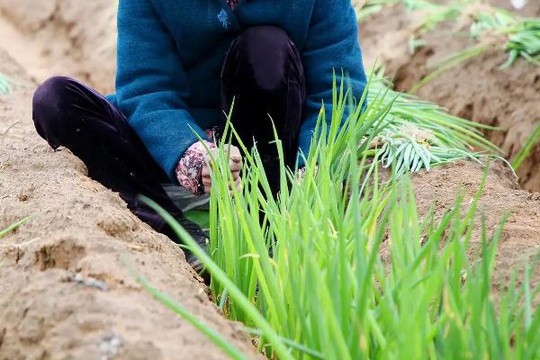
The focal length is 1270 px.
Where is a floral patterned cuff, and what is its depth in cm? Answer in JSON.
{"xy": [193, 166], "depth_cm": 245.5}
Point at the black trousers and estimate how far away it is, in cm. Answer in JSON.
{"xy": [130, 158], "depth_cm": 256.1}
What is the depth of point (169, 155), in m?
2.481
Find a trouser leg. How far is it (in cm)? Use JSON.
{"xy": [103, 145], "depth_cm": 253.1}
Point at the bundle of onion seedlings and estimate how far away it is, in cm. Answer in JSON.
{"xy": [422, 132], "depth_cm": 286.3}
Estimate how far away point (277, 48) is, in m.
2.493
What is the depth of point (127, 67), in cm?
256.0
